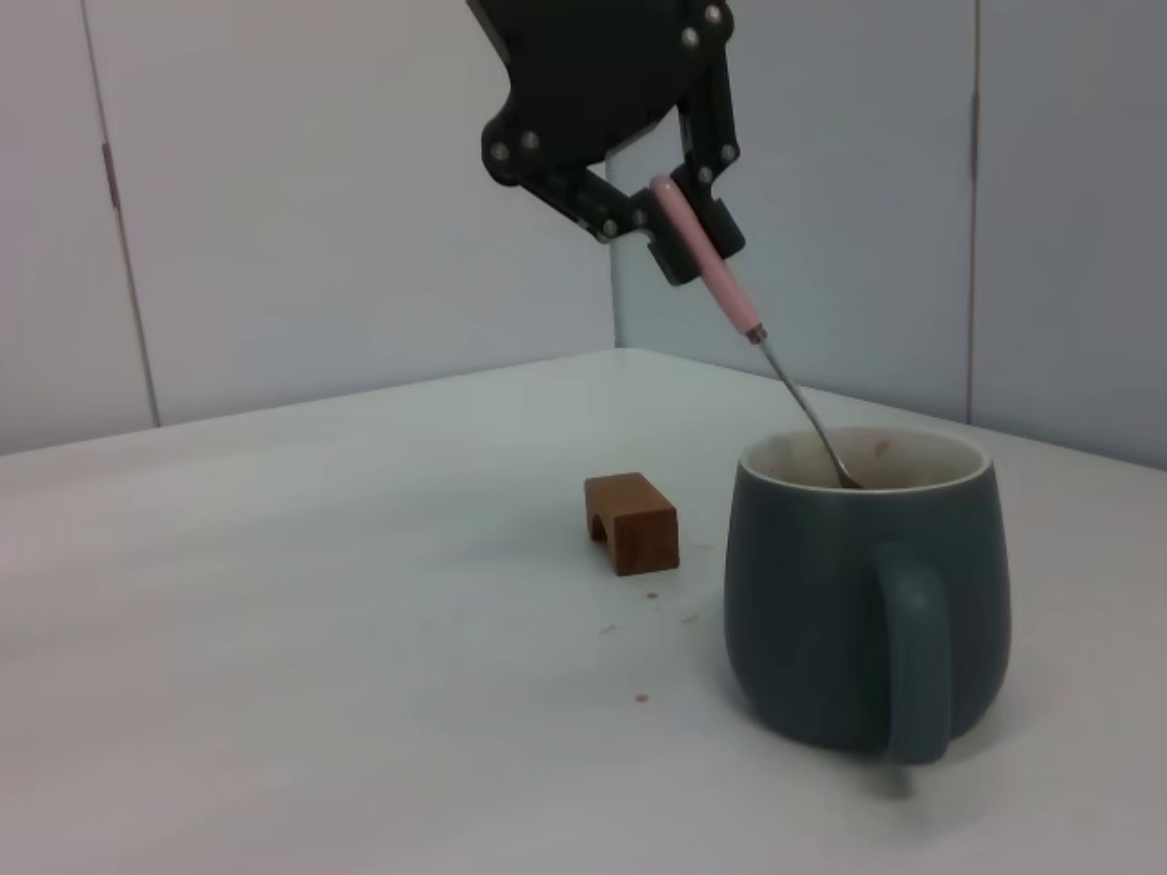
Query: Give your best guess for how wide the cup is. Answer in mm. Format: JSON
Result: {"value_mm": 85}
